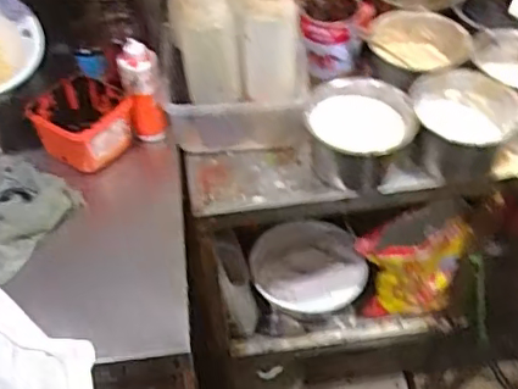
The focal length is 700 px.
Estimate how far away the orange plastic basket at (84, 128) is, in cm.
103.3
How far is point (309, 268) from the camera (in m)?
1.276
